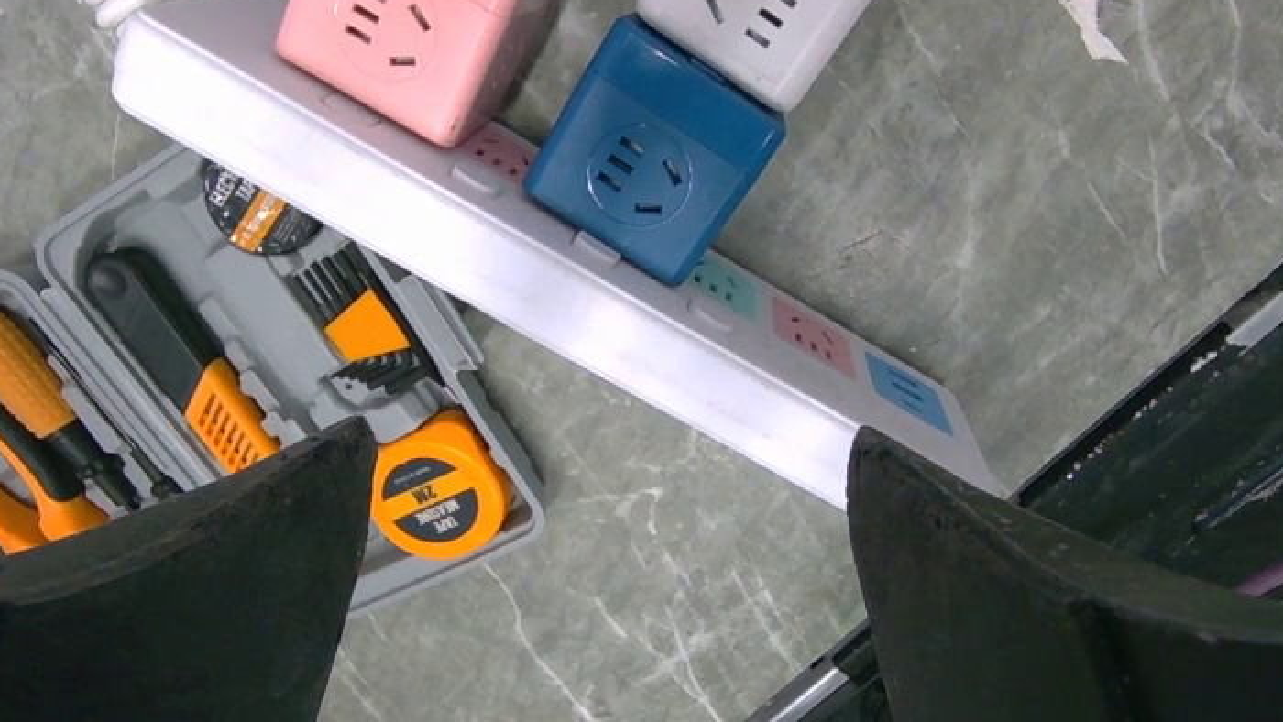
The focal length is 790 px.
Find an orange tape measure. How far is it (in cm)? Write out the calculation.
Pixel: (442, 486)
Edges: (405, 436), (470, 551)
Span in the image = √((470 - 405)² + (551 - 436)²) = 132 px
Actual span ≈ 5.7 cm
Depth = focal length × actual span / span in the image = 790 × 5.7 / 132 = 34.1 cm
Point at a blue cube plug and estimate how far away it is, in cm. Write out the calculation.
Pixel: (664, 140)
Edges: (595, 237), (708, 68)
Span in the image = √((708 - 595)² + (237 - 68)²) = 203 px
Actual span ≈ 6.0 cm
Depth = focal length × actual span / span in the image = 790 × 6.0 / 203 = 23.3 cm
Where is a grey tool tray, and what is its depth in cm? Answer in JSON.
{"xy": [145, 213], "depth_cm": 31.2}
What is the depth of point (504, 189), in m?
0.247
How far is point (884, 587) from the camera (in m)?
0.124
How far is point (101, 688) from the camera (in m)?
0.073
